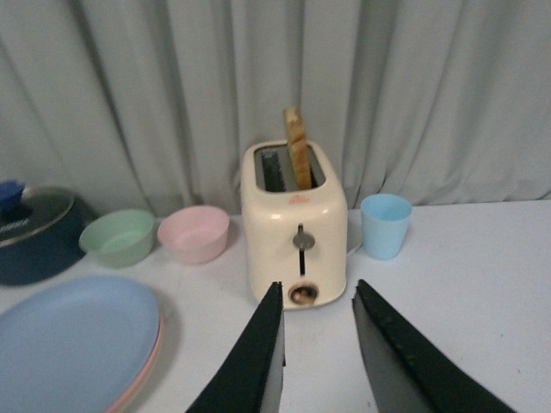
i want the blue plate located at <77, 342> where the toaster located at <295, 227> is. how far left/right, up/down and forward/back in camera terms? [centimeters]
right 27.5 / up 14.9 / back 4.8
Is the toaster small enough across to fit between gripper fingers set to 6.4 centimeters? (Y/N)
N
